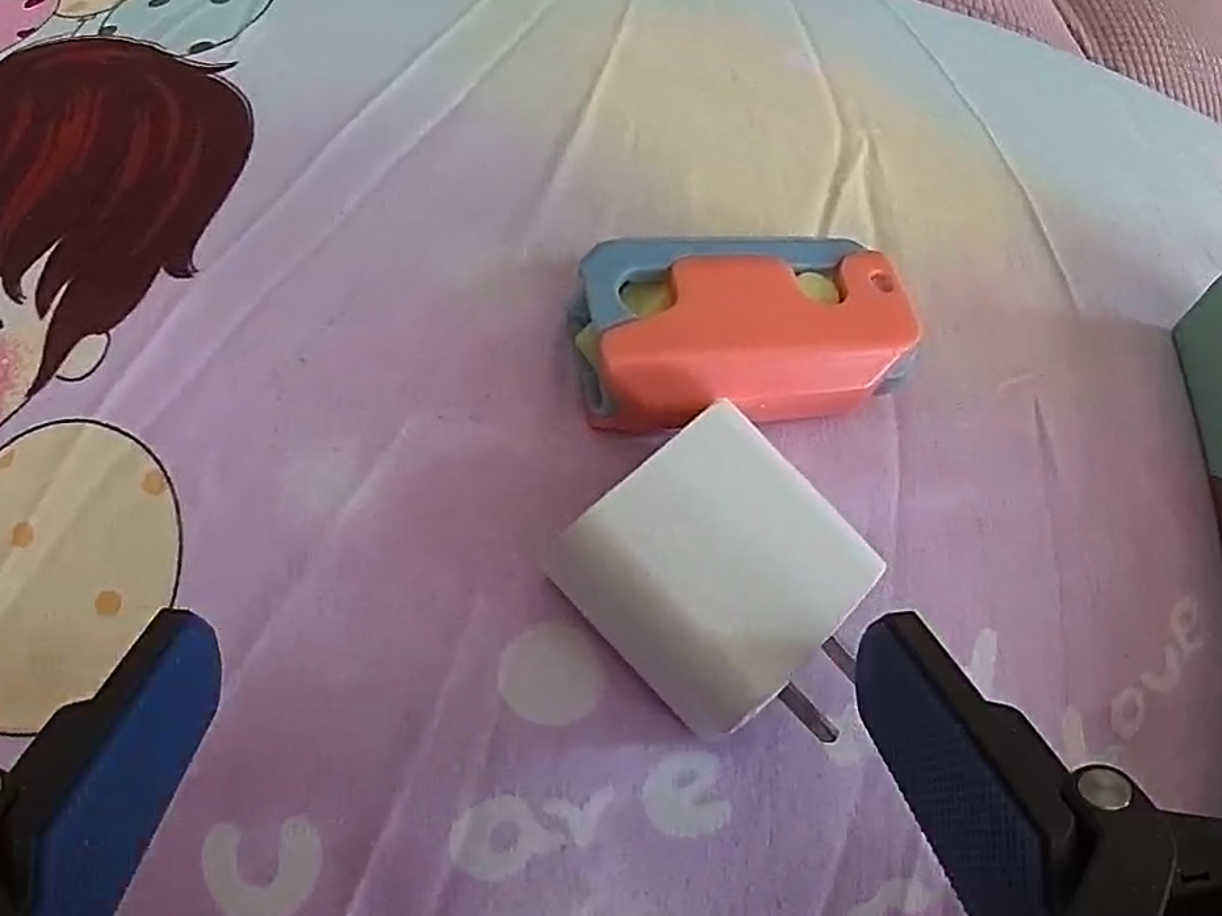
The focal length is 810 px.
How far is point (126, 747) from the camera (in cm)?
8.1
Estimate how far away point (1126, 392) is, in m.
0.170
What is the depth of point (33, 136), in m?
0.183
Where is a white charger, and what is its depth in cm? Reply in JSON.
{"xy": [715, 568], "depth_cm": 12.1}
